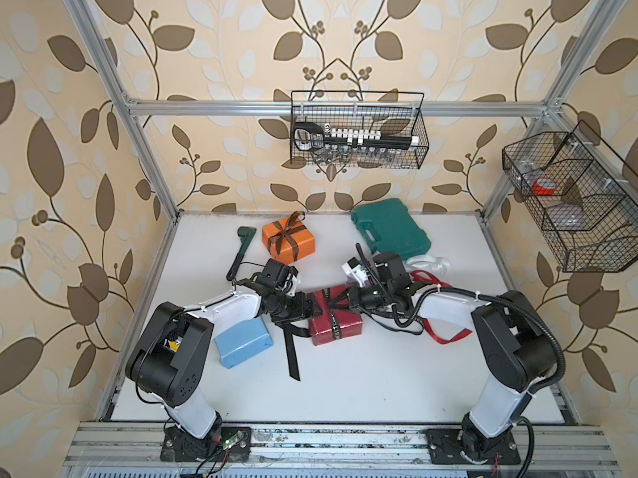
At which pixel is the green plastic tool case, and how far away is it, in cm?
(387, 225), 113.2 cm
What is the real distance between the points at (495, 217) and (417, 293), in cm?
73.2
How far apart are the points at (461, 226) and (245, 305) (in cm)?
90.5
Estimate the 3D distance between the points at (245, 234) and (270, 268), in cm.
41.4
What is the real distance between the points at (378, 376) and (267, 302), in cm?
38.7
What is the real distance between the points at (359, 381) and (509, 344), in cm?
44.6
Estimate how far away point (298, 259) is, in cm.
108.0
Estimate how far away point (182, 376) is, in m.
0.459
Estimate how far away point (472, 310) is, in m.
0.538
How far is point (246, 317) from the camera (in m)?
0.634
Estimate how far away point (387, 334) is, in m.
0.924
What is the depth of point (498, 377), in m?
0.521
